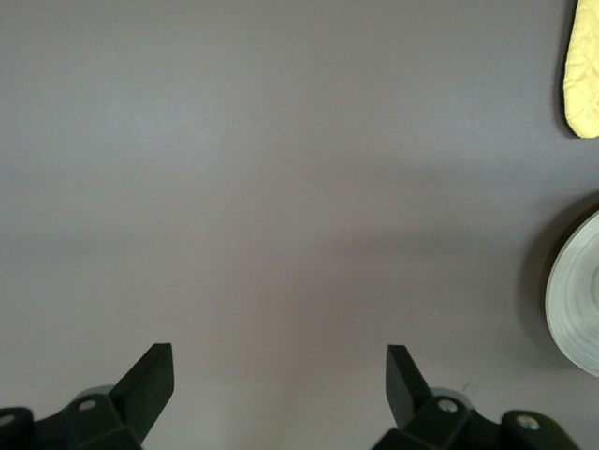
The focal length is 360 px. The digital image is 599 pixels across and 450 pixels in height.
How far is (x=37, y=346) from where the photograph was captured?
56.8 centimetres

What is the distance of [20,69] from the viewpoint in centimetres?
48.2

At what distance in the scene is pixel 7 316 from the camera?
557 millimetres

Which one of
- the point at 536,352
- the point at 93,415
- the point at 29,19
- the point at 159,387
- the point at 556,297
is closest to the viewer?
the point at 93,415

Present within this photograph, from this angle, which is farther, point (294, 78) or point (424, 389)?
point (294, 78)

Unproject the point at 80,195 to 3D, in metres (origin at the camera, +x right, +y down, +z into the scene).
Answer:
(-0.319, -0.048, 0.518)

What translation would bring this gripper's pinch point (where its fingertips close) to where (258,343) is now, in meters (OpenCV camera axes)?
(-0.059, 0.118, 0.407)

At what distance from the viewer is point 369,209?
52.7cm

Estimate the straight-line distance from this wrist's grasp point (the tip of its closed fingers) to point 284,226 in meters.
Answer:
0.372

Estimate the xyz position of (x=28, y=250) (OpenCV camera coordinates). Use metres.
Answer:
(-0.408, 0.032, 0.535)

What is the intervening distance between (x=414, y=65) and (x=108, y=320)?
0.585 metres

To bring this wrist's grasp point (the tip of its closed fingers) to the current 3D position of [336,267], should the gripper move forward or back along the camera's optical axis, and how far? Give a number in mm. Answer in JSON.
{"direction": "forward", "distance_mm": 381}

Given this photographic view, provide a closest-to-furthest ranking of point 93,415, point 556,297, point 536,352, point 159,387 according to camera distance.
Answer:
point 93,415, point 159,387, point 556,297, point 536,352

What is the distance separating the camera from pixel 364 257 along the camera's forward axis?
0.542 m

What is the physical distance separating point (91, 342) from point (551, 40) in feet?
2.621

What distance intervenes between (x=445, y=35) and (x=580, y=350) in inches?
20.32

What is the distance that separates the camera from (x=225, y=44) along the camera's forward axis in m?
0.478

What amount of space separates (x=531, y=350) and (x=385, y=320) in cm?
24.8

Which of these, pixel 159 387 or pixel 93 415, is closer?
pixel 93 415

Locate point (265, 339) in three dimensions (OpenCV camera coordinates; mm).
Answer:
(-58, 174, 570)

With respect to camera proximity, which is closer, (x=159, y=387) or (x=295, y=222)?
(x=159, y=387)

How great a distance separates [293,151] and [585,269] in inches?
18.06

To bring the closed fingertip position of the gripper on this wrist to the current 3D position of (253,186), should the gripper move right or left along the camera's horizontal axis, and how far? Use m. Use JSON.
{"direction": "left", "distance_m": 0.060}

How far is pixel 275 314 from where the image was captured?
56.1 centimetres

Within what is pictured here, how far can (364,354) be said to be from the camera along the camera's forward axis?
57.8 centimetres

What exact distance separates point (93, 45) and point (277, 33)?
9.65 inches

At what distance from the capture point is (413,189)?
522 mm
